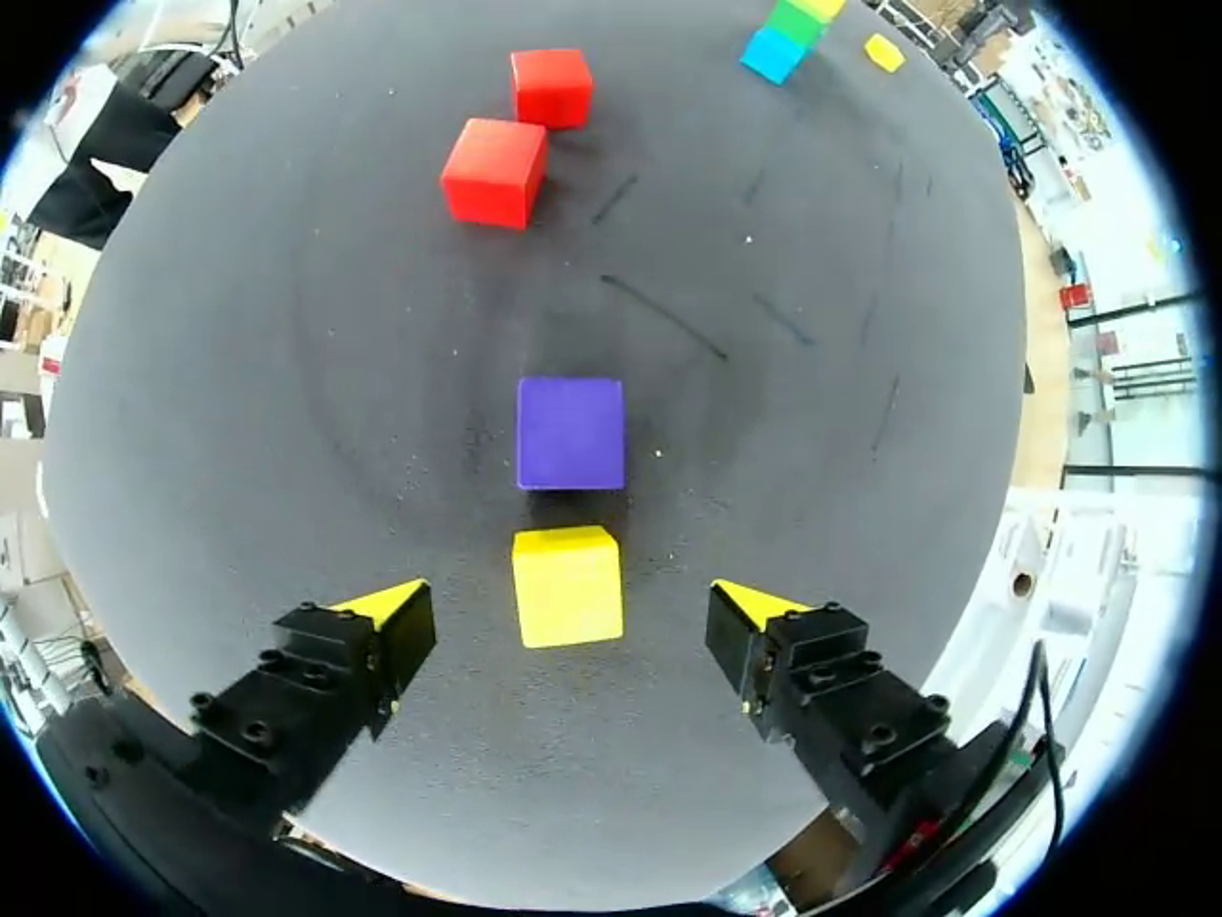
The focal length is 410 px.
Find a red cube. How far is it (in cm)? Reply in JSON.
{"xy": [541, 104], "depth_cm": 12.0}
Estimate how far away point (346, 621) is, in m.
0.070
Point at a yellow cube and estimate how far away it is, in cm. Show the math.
Pixel: (566, 568)
Edges: (516, 591), (619, 582)
Size in pixels = sqrt((619 - 516)^2 + (591 - 582)^2) = 103 px
Real size: about 2.9 cm
Distance from the camera = focal length * real size / size in pixels = 410 * 2.9 / 103 = 11.5 cm
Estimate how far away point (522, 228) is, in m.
0.137
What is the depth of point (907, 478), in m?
0.161
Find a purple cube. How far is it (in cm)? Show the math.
Pixel: (569, 419)
Edges: (571, 379), (571, 490)
Size in pixels = 490 - 379 = 111 px
Real size: about 3.0 cm
Distance from the camera = focal length * real size / size in pixels = 410 * 3.0 / 111 = 11.1 cm
